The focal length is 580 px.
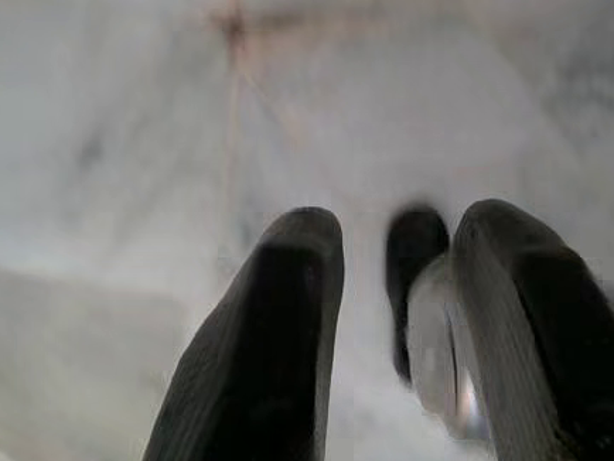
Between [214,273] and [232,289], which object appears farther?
[214,273]

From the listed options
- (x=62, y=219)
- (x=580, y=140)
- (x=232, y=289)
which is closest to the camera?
(x=232, y=289)

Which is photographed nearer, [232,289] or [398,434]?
[232,289]

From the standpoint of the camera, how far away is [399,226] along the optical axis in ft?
2.096

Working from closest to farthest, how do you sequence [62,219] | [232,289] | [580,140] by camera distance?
[232,289] < [580,140] < [62,219]

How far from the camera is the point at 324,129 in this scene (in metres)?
0.644

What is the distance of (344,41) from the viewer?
630mm

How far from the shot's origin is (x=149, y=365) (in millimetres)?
710

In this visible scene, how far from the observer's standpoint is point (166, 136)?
2.207 ft

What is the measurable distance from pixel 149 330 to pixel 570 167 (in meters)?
0.523

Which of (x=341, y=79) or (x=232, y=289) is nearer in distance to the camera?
(x=232, y=289)

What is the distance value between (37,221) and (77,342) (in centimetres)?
15.3

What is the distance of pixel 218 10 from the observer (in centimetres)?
64.8

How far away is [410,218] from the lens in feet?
2.087

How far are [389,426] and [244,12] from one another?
1.658 ft

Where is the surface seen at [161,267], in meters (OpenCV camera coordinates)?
(-0.168, 0.044, 0.692)

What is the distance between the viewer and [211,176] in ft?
2.196

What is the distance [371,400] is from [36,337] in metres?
0.410

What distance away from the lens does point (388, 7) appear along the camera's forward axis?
2.033 feet

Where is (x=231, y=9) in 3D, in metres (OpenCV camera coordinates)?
(-0.086, -0.252, 0.646)

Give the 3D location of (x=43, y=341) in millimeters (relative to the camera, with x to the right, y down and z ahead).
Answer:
(-316, 133, 728)

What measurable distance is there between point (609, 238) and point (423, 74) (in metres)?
0.278

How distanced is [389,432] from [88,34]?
1.911 feet
